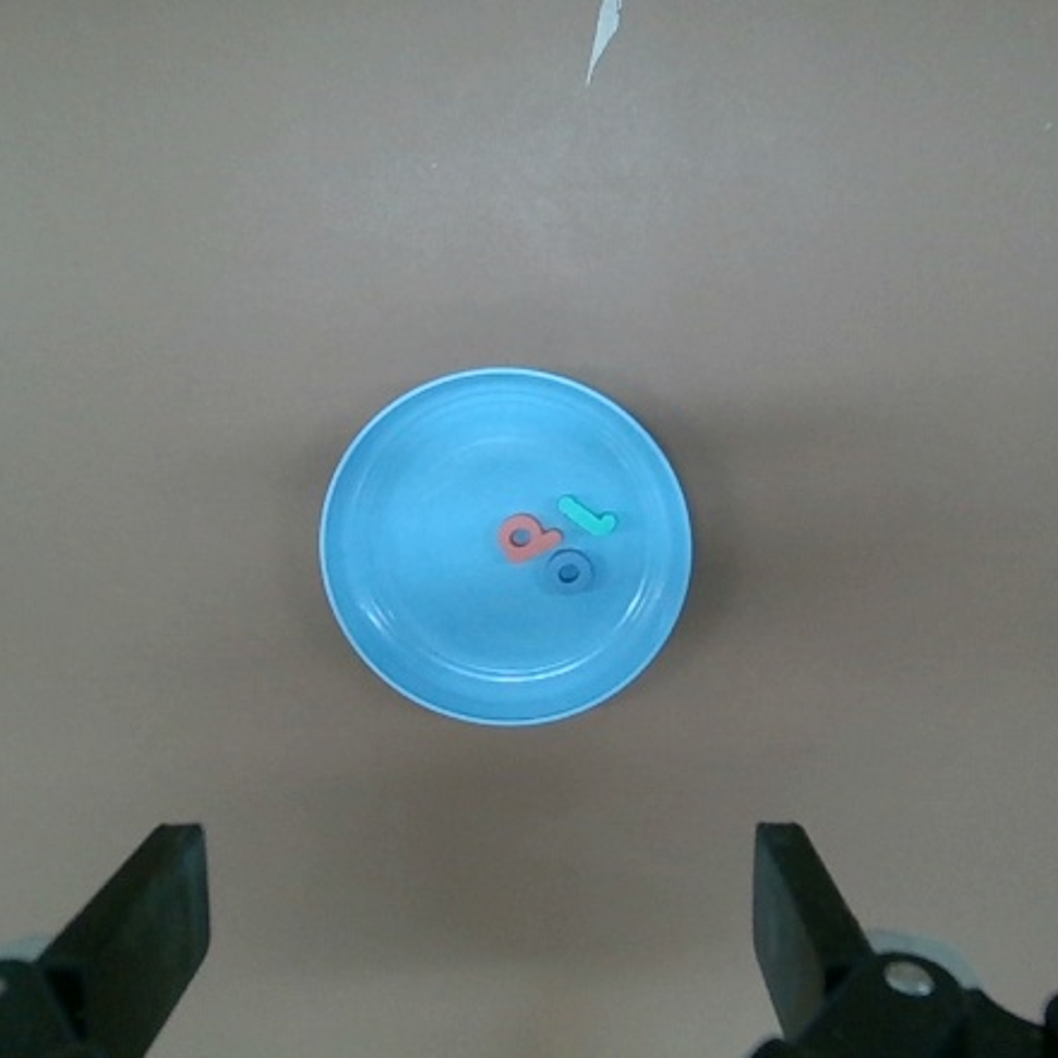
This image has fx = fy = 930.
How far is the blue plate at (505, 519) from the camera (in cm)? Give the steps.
Actual span ≈ 19.7 cm
Edge pixels: (320, 546), (689, 546)
Span in the image = 689 − 320 = 369 px
Distance from the camera = focal length × actual span ÷ span in the image = 930 × 19.7 ÷ 369 = 49.7 cm
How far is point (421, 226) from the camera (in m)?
0.485
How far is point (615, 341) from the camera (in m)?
0.495
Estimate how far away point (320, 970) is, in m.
0.584
